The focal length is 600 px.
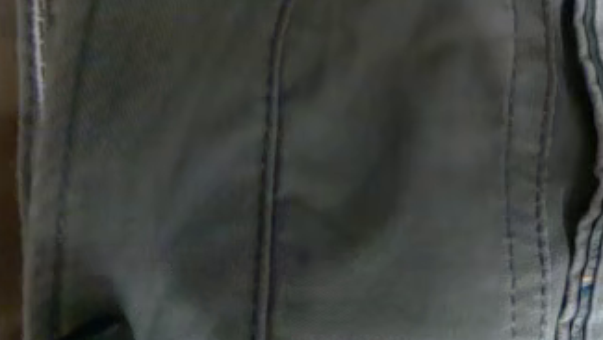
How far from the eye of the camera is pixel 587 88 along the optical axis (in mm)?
139

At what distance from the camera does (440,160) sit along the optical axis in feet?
0.411

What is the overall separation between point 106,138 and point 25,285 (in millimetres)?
25

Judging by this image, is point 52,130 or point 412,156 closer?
point 52,130

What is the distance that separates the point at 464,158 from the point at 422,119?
1.3cm

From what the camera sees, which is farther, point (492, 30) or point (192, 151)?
point (492, 30)

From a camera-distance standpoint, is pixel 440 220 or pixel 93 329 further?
pixel 440 220

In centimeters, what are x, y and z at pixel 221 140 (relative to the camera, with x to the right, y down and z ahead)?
(-1.4, -0.5, 11.1)

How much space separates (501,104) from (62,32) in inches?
3.45

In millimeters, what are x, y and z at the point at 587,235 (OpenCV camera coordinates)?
(70, 16, 140)

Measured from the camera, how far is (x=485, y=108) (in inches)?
5.09

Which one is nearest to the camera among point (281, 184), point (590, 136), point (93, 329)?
point (93, 329)

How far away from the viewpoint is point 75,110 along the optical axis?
100mm

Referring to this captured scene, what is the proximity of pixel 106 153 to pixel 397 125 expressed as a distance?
55 millimetres

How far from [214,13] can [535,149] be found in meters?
0.078

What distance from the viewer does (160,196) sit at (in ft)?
0.352

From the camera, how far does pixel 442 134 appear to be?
0.126 meters

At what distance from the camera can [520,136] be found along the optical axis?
0.437ft

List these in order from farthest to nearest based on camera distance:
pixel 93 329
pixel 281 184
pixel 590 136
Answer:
pixel 590 136
pixel 281 184
pixel 93 329

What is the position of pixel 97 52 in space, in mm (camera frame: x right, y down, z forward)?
(-31, -19, 101)

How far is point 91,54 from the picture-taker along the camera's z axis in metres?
0.100

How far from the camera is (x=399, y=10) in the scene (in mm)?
124

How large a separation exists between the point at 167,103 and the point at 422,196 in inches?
2.07
